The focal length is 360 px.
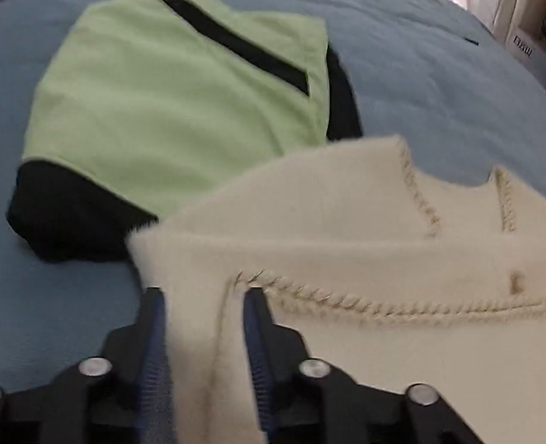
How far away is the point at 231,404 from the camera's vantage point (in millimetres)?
163

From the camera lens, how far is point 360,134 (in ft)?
1.061

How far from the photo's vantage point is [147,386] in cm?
7.6

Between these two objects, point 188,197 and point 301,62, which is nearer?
point 188,197

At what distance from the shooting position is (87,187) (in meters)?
0.204

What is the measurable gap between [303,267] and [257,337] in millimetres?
126

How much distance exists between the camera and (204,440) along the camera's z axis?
155mm

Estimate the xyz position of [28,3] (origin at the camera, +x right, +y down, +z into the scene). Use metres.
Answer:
(-0.364, -0.347, 0.395)

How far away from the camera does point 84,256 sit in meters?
0.218

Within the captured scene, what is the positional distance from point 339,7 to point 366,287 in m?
0.546

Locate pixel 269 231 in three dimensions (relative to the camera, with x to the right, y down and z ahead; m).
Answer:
(-0.002, 0.006, 0.227)

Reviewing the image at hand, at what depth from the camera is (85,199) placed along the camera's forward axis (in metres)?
0.201

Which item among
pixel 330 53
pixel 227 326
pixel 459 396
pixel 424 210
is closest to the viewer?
pixel 227 326

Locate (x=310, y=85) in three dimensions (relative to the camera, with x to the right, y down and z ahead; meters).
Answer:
(0.038, -0.123, 0.317)

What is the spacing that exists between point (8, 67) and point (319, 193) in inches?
14.58

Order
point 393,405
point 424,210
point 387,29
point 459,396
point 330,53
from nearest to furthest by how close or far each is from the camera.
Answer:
1. point 393,405
2. point 459,396
3. point 424,210
4. point 330,53
5. point 387,29

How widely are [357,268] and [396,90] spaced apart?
1.040 feet

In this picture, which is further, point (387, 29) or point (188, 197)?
point (387, 29)

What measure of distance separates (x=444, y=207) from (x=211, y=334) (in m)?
0.256

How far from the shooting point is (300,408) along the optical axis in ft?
0.245

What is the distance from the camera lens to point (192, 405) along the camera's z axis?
16.4 cm

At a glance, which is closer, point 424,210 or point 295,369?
point 295,369

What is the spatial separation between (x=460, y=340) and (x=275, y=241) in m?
0.156
